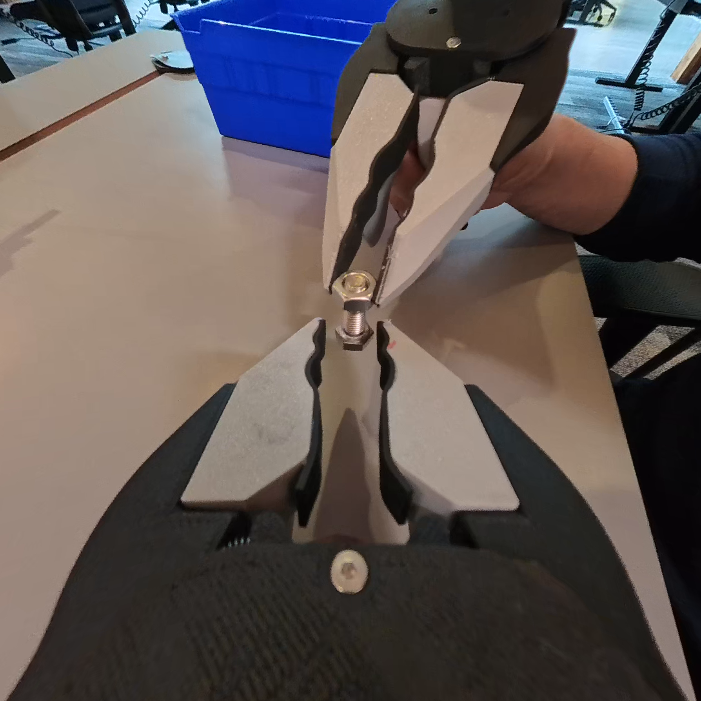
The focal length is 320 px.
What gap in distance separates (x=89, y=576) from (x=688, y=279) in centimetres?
54.2

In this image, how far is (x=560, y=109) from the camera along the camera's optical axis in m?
2.53

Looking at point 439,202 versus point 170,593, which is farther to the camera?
point 439,202

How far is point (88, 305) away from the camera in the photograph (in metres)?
0.23

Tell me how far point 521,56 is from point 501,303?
149 mm

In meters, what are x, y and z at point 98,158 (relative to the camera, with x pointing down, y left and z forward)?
(-0.208, 0.273, 0.347)

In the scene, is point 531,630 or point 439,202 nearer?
point 531,630

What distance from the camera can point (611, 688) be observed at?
3.9 cm

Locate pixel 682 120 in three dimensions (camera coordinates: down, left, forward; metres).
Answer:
(-1.485, -2.145, 2.020)

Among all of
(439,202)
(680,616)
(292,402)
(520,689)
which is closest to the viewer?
(520,689)

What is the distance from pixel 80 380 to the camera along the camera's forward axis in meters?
0.19

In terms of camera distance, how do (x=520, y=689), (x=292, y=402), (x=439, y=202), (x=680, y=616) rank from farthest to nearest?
(x=680, y=616) → (x=439, y=202) → (x=292, y=402) → (x=520, y=689)

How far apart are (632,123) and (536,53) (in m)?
3.24

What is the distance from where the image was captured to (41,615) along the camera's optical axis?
131 millimetres

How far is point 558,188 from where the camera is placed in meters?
0.26

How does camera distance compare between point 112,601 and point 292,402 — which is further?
point 292,402

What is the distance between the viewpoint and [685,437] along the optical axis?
22.7 cm

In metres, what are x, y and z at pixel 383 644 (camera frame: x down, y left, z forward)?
(0.040, -0.005, 0.042)

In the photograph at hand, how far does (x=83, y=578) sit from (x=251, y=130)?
1.420 feet

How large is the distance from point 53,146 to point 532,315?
52.6cm

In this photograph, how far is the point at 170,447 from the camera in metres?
0.07

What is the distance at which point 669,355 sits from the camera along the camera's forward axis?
2.614 ft

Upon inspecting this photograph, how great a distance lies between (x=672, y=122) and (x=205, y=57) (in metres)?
3.17
